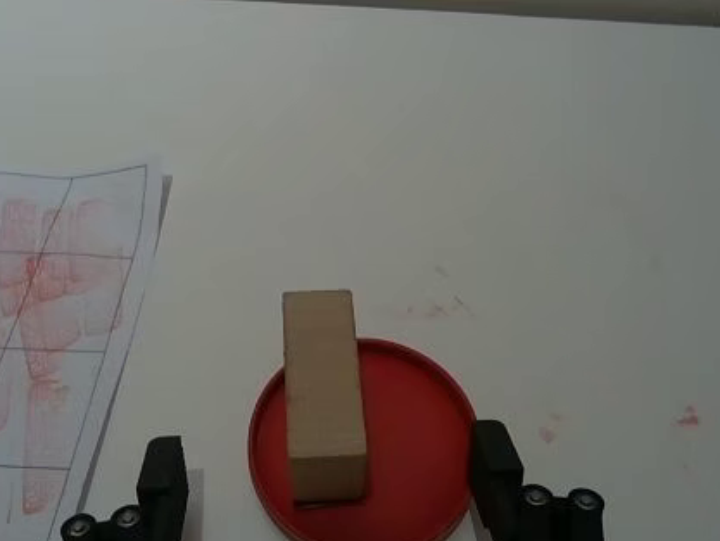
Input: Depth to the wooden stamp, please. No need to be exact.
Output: 17 centimeters
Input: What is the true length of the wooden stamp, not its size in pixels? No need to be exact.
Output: 6 centimeters
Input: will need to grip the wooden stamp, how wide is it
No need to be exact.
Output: 2 centimeters
